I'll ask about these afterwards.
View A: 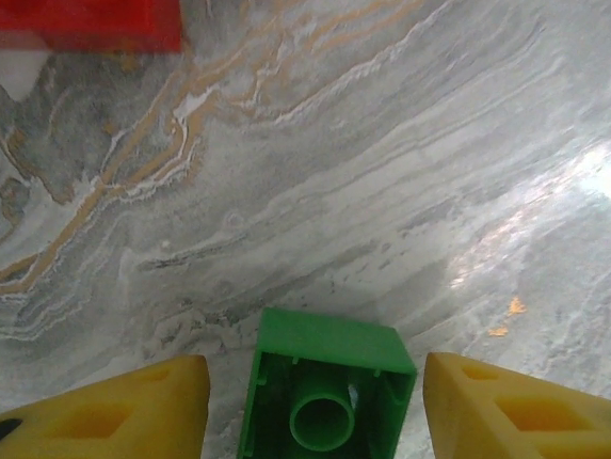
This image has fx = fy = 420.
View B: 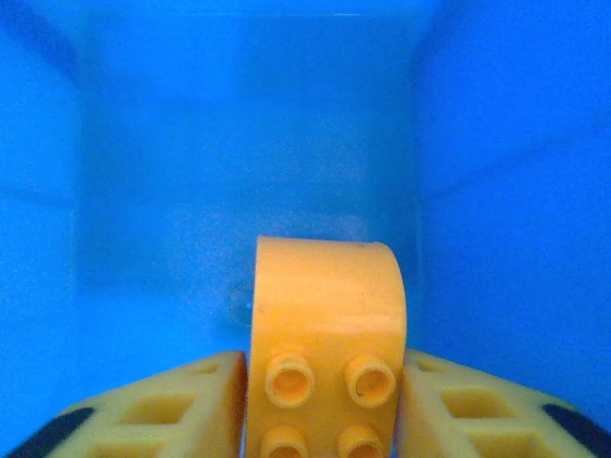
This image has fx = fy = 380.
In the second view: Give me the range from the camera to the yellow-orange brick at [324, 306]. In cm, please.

7.8

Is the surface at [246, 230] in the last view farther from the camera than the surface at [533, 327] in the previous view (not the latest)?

Yes

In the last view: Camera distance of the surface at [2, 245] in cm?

10.4

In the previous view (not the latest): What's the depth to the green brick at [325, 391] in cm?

8.4

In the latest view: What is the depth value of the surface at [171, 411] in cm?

7.2

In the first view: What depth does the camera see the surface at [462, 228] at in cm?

9.8

